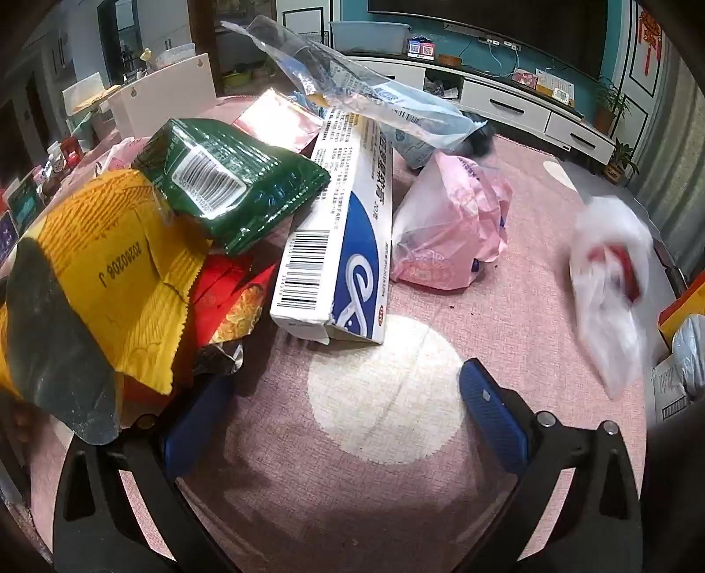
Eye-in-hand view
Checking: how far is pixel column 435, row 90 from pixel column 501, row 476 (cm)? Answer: 185.3
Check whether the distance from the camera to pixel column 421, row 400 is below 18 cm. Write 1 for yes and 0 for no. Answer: 1
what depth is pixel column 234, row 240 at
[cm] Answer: 8.3
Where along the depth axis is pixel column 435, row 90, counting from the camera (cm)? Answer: 130.9
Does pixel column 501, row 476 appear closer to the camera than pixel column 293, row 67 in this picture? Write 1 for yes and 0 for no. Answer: 1
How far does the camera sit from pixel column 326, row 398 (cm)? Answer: 10.4
